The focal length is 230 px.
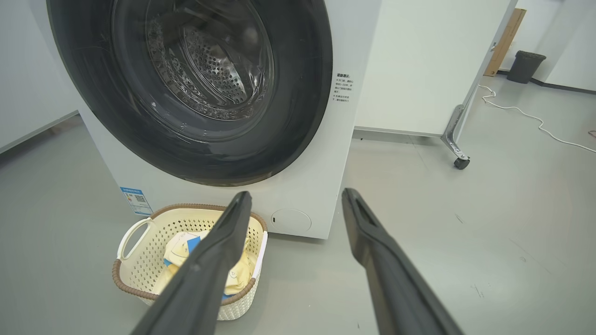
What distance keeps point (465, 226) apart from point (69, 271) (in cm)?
114.5

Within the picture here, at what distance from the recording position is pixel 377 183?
0.908m

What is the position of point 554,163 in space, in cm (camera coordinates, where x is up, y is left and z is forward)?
(1.9, -129.4, 111.1)

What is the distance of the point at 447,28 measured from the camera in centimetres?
85.7

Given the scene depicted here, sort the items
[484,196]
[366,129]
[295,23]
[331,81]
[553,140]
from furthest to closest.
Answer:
1. [553,140]
2. [366,129]
3. [484,196]
4. [331,81]
5. [295,23]

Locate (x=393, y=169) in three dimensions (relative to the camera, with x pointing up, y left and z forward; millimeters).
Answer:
(-11, -411, 990)

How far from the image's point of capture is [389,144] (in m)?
1.167

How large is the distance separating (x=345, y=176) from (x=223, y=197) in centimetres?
51.1

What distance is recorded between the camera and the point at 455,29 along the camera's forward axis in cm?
85.8

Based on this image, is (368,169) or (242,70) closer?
(242,70)

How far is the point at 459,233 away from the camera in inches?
28.56

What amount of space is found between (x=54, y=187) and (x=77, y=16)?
74.5cm

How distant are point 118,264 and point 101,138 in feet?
0.942

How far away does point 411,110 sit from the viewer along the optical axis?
1056 mm

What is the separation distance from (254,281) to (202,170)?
0.814ft

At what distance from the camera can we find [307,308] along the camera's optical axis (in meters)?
0.529

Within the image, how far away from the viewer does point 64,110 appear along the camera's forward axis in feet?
3.614

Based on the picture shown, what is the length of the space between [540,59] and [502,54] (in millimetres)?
410

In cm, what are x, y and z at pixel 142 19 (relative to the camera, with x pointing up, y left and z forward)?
(25.5, 26.5, 39.1)

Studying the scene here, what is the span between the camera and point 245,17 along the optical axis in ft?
1.212

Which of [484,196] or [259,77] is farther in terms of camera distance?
[484,196]

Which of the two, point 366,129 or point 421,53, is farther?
point 366,129

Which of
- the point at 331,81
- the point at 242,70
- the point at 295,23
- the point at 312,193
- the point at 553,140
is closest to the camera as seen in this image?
the point at 295,23
